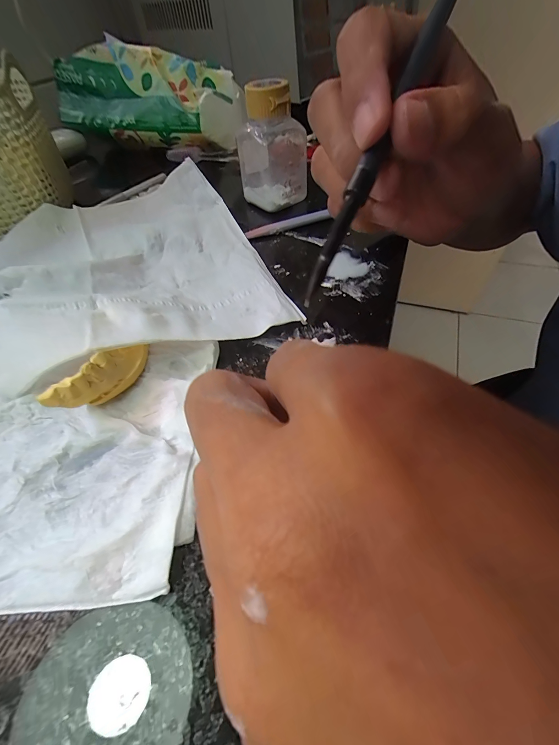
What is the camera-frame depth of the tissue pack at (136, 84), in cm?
32.0
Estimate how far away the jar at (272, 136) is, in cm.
22.4
